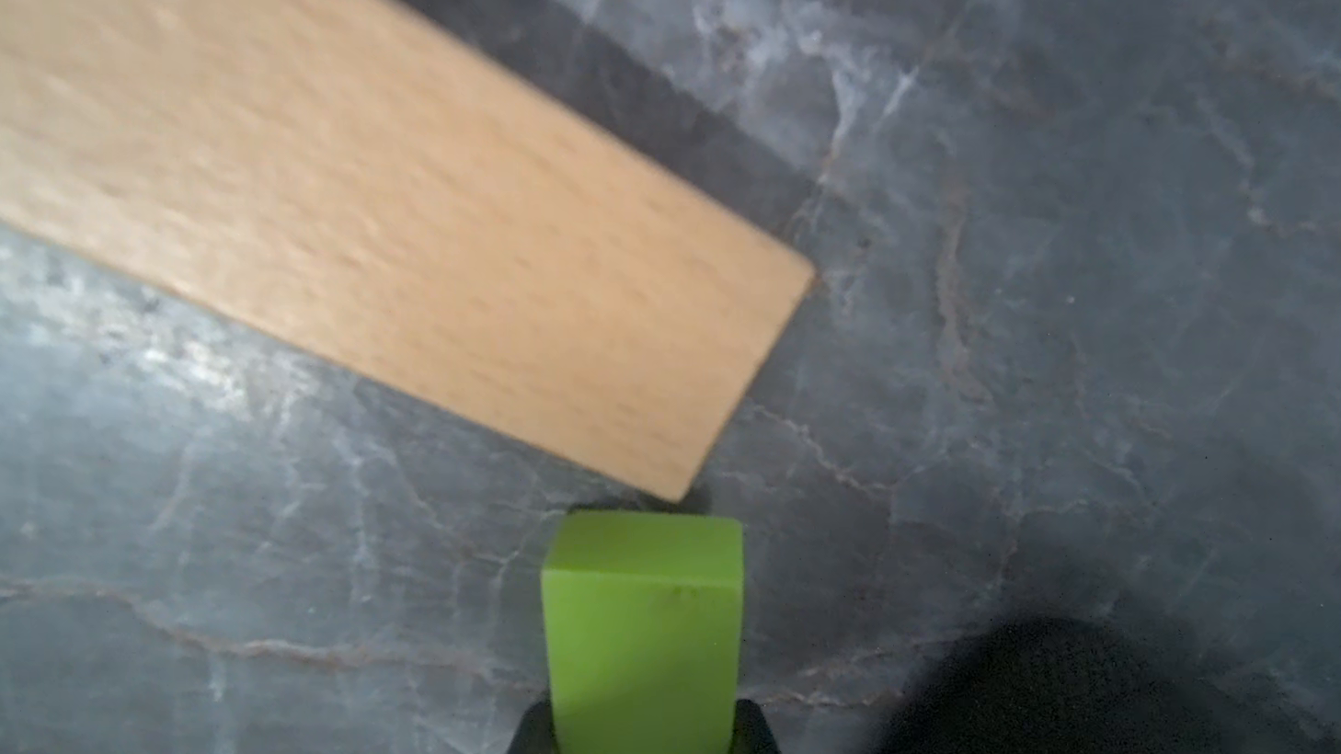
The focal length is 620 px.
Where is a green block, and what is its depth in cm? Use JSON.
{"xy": [640, 577], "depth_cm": 7.6}
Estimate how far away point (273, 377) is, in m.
0.074
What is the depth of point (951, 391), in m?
0.092
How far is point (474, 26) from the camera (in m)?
0.064
